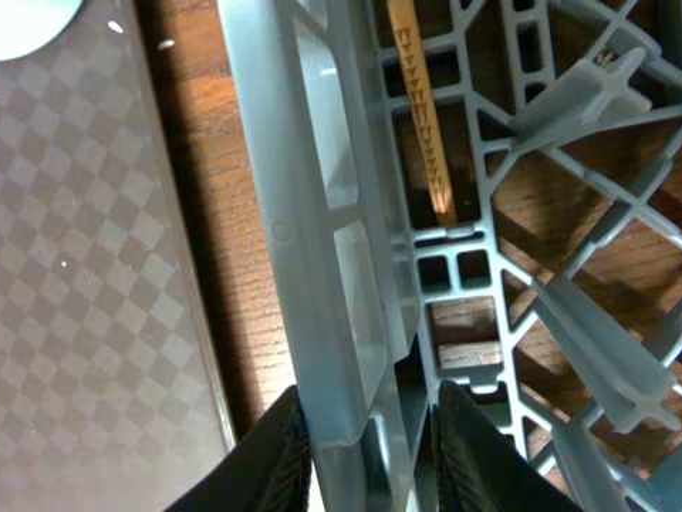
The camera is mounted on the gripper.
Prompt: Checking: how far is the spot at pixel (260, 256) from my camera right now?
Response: roughly 18.9 cm

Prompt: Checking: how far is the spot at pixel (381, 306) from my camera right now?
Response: roughly 11.1 cm

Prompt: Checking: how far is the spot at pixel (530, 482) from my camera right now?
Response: roughly 5.6 cm

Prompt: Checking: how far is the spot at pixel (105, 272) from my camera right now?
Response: roughly 20.5 cm

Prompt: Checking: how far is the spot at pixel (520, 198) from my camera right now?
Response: roughly 16.2 cm

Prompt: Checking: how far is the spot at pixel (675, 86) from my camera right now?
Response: roughly 13.3 cm

